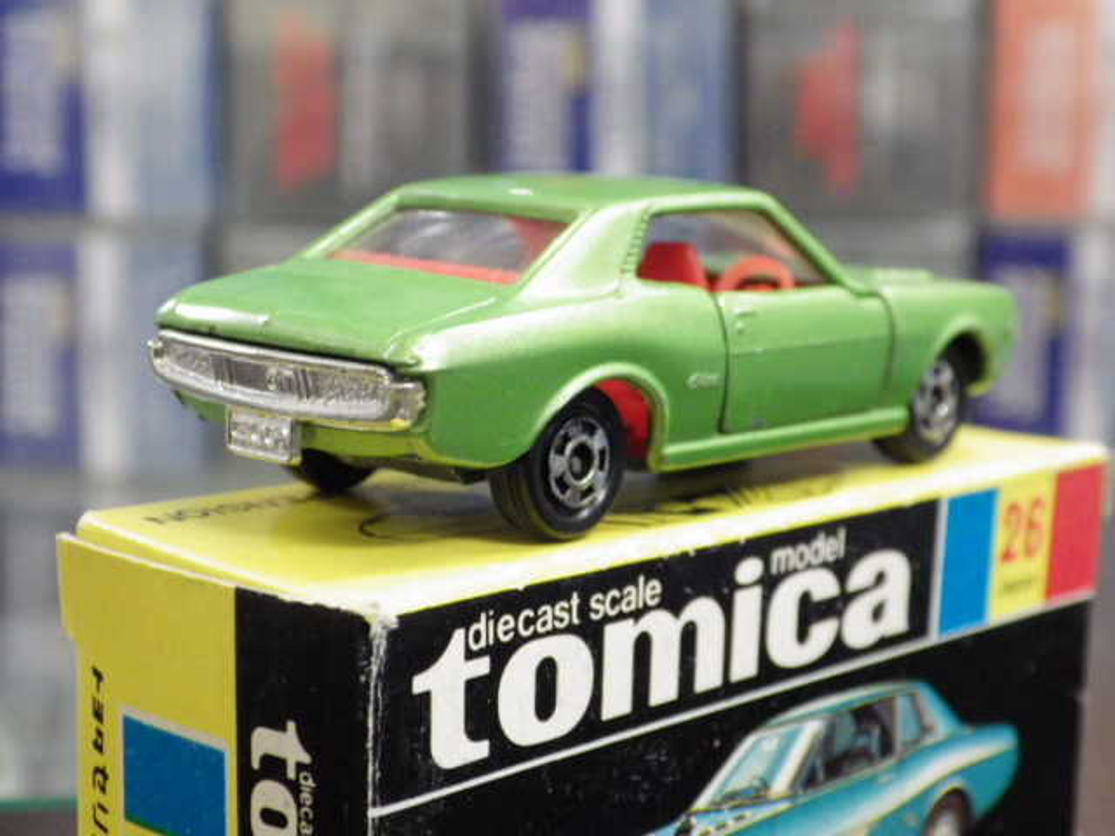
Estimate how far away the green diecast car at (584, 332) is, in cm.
16.3
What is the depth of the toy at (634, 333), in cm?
16.3
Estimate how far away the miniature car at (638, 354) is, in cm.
16.3
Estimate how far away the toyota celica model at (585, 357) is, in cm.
16.3
